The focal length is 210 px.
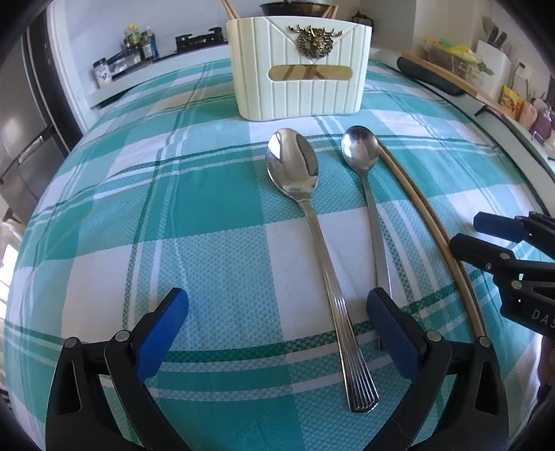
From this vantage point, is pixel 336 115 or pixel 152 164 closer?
pixel 152 164

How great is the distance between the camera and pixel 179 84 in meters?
0.37

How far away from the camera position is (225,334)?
10.1 centimetres

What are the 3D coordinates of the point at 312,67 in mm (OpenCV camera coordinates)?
(39, -171, 176)

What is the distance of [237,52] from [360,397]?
28.6 centimetres

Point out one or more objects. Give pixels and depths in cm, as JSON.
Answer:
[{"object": "white ribbed holder", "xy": [300, 66], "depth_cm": 17.3}]

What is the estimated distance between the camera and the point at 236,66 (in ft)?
0.57

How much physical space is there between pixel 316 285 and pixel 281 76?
0.20 metres

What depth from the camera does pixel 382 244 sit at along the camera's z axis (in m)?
0.13

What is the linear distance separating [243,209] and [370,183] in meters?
0.10

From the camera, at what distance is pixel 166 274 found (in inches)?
4.73

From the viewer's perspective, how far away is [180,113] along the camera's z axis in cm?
26.0

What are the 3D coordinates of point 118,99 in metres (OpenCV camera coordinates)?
(-0.529, -0.439, 0.471)

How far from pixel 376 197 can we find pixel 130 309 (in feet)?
0.62

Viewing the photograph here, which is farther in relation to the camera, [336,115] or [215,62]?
[215,62]

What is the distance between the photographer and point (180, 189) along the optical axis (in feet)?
0.53

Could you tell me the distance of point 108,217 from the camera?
0.15 m

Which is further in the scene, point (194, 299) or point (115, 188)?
point (115, 188)
